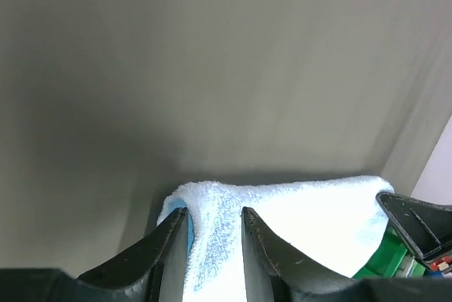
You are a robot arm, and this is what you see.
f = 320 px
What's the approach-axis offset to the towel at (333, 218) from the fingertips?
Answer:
3.3 inches
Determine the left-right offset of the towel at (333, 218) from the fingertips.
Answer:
4.5 inches to the right
